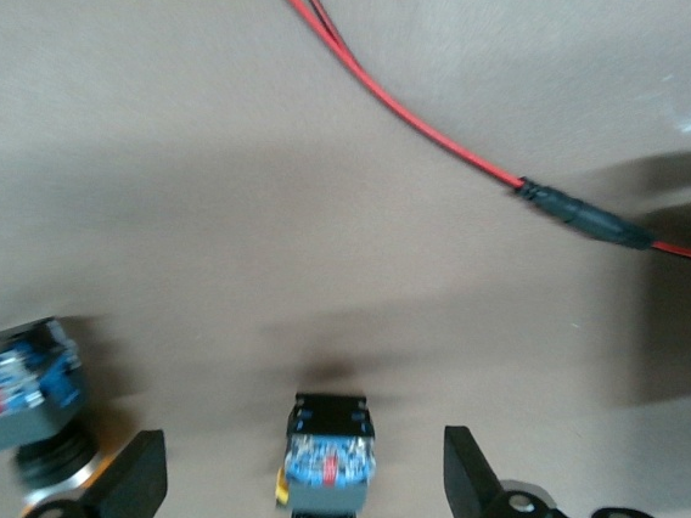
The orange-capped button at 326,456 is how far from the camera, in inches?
It's 7.4in away.

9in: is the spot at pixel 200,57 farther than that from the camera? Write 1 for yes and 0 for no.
0

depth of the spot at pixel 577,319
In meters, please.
Roughly 0.205m.

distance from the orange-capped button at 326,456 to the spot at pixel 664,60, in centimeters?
Roughly 19.5cm in a straight line.

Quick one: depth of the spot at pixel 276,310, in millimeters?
About 196mm.

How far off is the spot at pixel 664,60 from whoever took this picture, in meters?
It's about 0.170m away.

